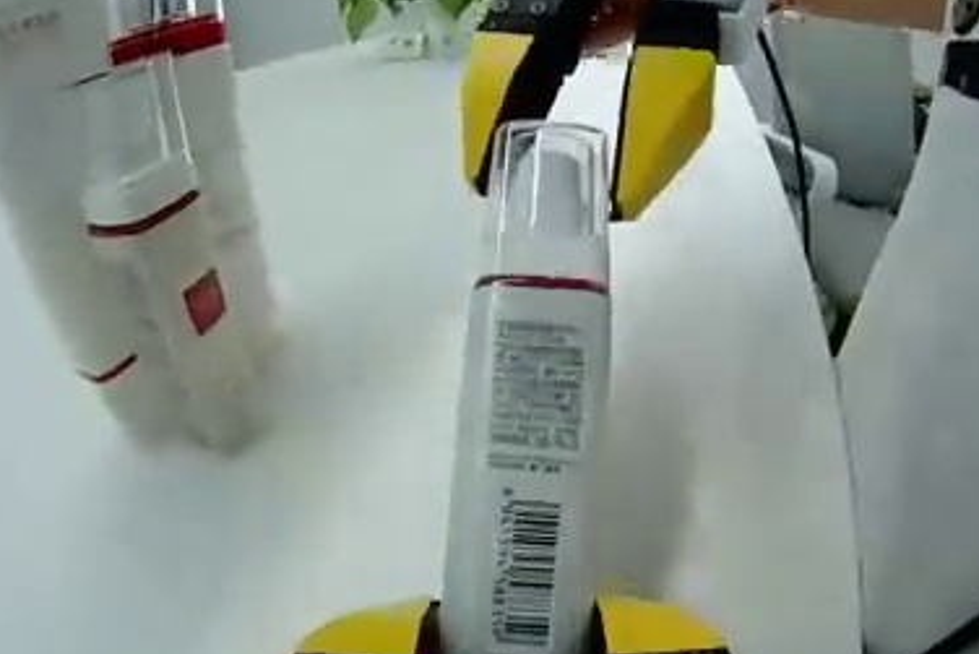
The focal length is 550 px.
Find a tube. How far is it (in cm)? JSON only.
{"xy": [537, 340], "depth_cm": 10.3}
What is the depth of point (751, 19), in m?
0.12
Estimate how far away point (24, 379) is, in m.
0.19
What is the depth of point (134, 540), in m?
0.13
